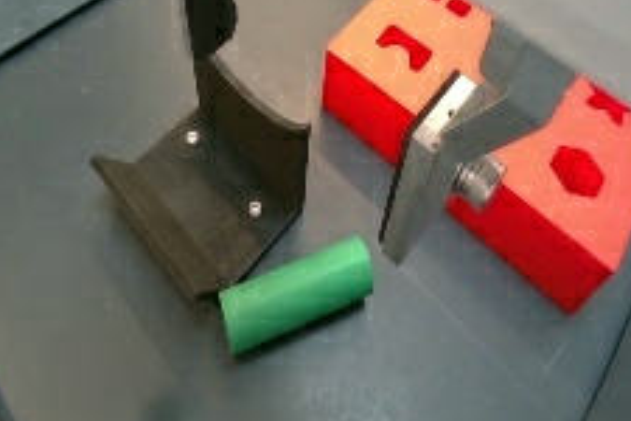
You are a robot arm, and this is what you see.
How far does the camera sit from the board? A rough figure will do. Use a full sentence.
In camera coordinates, the board has a depth of 34 centimeters.
How long do you think the green cylinder is? A rough figure will do. Use a full sentence.
The longest measurement of the green cylinder is around 10 centimeters.
The fixture is how far from the camera? A rough figure will do. Use a full sentence.
Measured from the camera, the fixture is 35 centimeters away.
What's the 3D distance the board at column 385, row 82 to the fixture at column 214, row 175? A rough figure will do. Use a full sentence.
The 3D distance between the board and the fixture comes to 14 centimeters.
i need the depth for the green cylinder
A rough figure will do. Use a full sentence.
The photo places the green cylinder at a depth of 28 centimeters.
